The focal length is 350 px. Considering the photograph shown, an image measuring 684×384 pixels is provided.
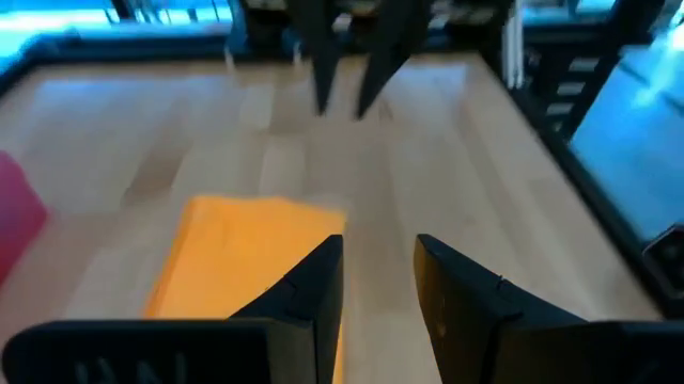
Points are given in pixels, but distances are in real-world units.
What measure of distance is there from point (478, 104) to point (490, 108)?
17mm

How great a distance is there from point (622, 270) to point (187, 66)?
60.5cm

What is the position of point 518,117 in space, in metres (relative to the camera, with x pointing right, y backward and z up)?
(0.228, -0.452, 0.102)

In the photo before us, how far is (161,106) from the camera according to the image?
463 mm

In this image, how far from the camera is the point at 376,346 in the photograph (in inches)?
9.95

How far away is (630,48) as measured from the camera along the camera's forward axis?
0.563 m

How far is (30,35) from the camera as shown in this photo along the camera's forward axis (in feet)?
1.833

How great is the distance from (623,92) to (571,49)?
6.261ft

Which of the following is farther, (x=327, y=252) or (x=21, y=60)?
(x=21, y=60)

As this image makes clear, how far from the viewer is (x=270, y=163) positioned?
387mm

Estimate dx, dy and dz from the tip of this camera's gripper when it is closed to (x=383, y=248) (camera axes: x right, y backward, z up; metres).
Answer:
(0.024, -0.202, -0.028)

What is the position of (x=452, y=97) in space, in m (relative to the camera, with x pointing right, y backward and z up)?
(0.151, -0.484, 0.137)

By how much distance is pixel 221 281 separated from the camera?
284 mm

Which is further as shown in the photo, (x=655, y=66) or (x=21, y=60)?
(x=655, y=66)

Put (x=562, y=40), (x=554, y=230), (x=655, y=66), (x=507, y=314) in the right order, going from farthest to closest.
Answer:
(x=655, y=66) → (x=562, y=40) → (x=554, y=230) → (x=507, y=314)

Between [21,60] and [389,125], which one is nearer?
[389,125]

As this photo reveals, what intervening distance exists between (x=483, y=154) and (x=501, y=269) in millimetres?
156

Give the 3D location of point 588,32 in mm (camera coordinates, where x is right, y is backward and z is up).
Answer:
(395, -556, 265)

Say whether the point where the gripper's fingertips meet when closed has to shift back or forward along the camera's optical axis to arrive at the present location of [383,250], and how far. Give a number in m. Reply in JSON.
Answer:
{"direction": "forward", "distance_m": 0.200}

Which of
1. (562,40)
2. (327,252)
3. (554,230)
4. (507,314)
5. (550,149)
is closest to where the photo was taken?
(507,314)

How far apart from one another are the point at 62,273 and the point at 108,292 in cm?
5.1

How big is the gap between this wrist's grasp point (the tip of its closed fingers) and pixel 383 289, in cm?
18.5

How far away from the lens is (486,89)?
0.502m

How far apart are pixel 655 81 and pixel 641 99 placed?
0.920ft

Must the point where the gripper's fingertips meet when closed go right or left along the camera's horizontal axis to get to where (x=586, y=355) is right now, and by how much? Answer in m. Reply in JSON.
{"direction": "right", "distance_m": 0.017}

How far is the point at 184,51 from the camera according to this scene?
54.7 centimetres

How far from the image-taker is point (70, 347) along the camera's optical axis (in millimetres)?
34
